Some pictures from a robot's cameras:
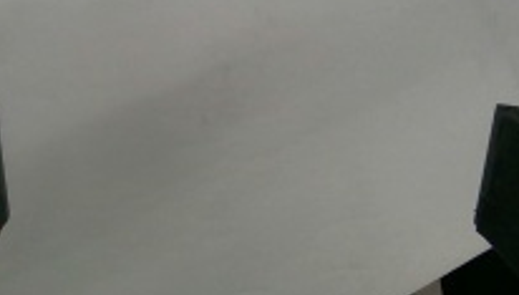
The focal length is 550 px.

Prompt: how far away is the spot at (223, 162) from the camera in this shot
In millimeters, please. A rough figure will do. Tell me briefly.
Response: That's 166 mm.

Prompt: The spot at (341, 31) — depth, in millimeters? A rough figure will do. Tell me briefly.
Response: Its depth is about 174 mm.

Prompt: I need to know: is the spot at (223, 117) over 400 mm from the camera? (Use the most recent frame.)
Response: No.

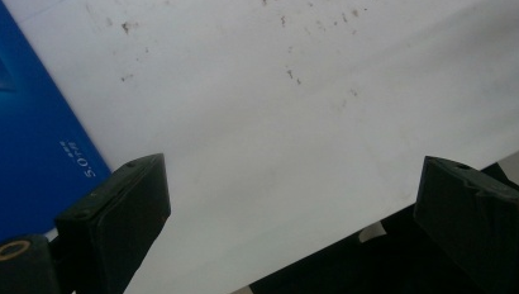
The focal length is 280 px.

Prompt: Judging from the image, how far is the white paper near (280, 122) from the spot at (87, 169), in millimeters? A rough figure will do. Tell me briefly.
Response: Straight line: 163 mm.

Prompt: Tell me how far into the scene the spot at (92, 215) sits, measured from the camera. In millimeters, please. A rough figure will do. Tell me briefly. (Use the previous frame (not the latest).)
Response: About 155 mm.

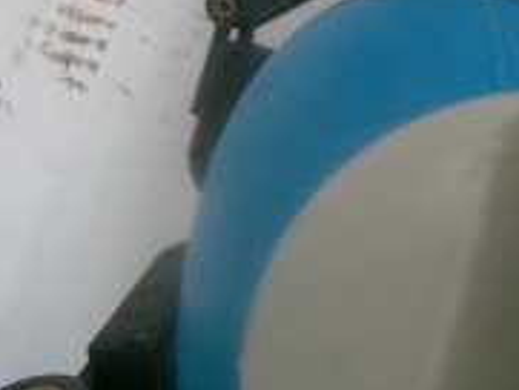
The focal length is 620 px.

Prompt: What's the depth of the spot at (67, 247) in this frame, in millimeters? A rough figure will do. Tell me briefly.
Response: 331 mm from the camera.

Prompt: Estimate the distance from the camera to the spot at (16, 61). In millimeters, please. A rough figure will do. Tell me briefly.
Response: Roughly 333 mm.

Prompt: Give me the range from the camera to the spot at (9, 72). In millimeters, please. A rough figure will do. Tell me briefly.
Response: I'd estimate 334 mm.

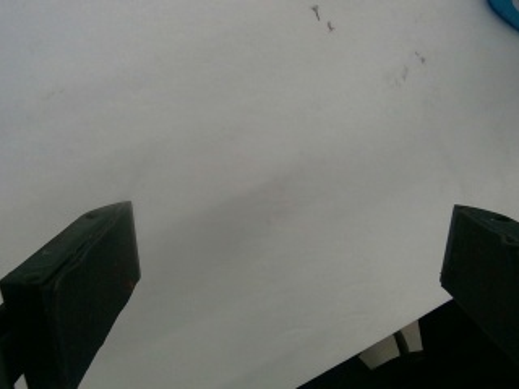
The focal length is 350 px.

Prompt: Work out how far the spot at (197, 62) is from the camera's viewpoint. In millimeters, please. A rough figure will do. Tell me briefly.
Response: Approximately 164 mm.

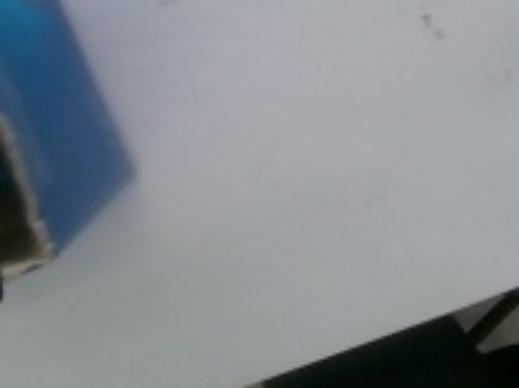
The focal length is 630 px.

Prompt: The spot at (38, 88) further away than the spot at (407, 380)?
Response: No.

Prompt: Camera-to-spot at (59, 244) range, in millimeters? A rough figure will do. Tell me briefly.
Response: I'd say 197 mm.

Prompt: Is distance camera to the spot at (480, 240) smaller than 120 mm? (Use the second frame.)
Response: Yes.

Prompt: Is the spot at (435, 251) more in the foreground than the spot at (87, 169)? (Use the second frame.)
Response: No.

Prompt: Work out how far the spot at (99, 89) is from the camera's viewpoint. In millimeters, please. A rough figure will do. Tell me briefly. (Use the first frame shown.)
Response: Roughly 152 mm.

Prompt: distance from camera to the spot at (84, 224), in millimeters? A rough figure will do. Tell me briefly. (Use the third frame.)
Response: Looks like 330 mm.

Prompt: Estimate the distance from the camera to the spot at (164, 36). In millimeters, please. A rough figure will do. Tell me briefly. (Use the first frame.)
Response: Depth: 157 mm.

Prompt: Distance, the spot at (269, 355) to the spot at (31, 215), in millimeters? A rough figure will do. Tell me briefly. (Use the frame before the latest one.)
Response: Roughly 124 mm.

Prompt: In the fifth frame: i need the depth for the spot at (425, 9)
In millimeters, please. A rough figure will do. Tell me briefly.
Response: 345 mm from the camera.

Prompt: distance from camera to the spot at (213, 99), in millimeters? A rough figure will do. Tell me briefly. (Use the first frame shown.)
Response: Roughly 163 mm from the viewpoint.

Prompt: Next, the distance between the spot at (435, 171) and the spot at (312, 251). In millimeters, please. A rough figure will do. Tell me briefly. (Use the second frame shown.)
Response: It's about 210 mm.

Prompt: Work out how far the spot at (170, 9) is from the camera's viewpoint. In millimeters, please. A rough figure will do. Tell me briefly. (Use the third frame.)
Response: Roughly 324 mm.

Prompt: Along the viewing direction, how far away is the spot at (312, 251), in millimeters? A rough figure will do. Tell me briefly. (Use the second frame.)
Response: About 268 mm from the camera.

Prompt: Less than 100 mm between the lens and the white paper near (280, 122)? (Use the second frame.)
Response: No.

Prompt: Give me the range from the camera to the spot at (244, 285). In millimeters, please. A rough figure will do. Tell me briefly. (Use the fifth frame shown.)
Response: That's 370 mm.

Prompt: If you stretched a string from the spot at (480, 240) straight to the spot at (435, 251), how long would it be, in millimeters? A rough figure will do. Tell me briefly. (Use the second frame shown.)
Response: About 391 mm apart.

